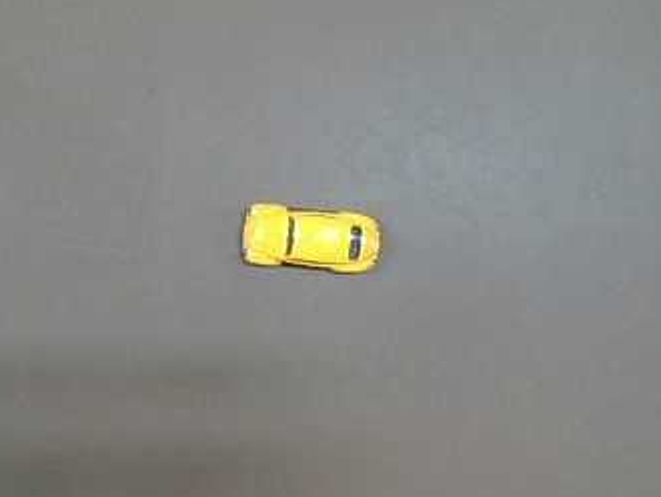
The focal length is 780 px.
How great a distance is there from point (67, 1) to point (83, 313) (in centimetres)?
24.1

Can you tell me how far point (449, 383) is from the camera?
61.4cm

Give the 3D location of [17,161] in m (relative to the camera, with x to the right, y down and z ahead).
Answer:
(-0.245, -0.068, 0.604)

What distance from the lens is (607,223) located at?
0.618 m

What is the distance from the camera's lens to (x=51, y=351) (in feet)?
1.982

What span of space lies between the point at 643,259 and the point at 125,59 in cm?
43.4

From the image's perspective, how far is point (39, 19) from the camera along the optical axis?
23.86 inches

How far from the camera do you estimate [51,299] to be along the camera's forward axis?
604 mm

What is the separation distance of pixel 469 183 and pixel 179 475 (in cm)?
32.7

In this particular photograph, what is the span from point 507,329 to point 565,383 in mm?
64

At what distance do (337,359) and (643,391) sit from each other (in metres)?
0.247

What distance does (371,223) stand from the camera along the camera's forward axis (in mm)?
597

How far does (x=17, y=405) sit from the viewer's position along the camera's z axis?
23.74 inches

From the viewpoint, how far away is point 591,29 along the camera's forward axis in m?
0.617

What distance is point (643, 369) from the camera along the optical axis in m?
0.618

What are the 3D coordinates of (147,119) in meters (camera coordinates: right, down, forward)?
(-0.142, -0.099, 0.608)

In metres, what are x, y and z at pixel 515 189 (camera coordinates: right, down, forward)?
(0.144, -0.045, 0.616)

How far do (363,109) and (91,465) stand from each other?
14.02 inches
